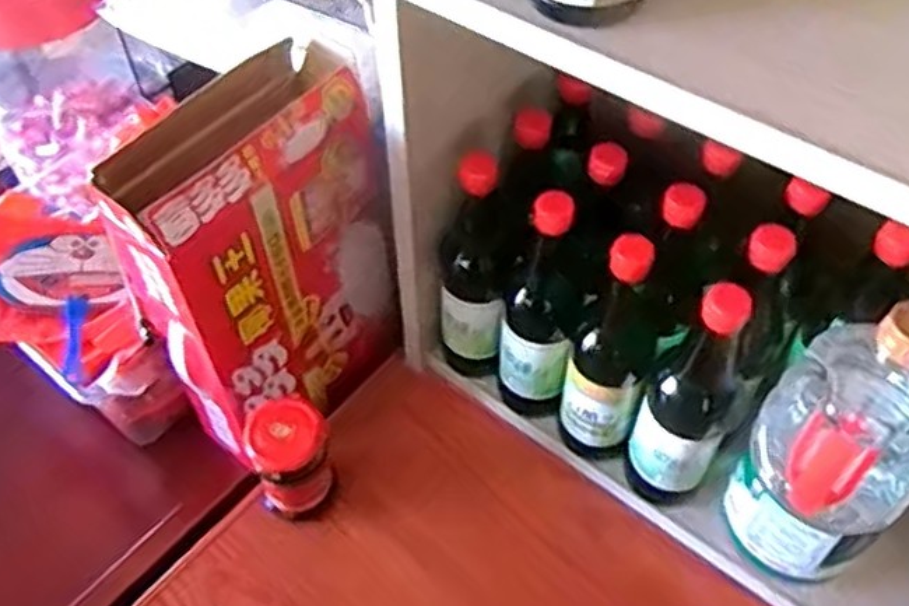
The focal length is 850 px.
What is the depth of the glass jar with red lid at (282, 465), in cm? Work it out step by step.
Opposite edges: (288, 396), (288, 518)
True size: about 10.6 cm
Size in the image = 518 - 396 = 122 px
Depth = focal length * true size / size in the image = 850 * 10.6 / 122 = 73.9 cm
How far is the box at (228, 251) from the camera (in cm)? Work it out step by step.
Opposite edges: (187, 96), (346, 394)
True size: about 30.1 cm
Size in the image = sqrt((346 - 187)^2 + (394 - 96)^2) = 338 px
Depth = focal length * true size / size in the image = 850 * 30.1 / 338 = 75.7 cm
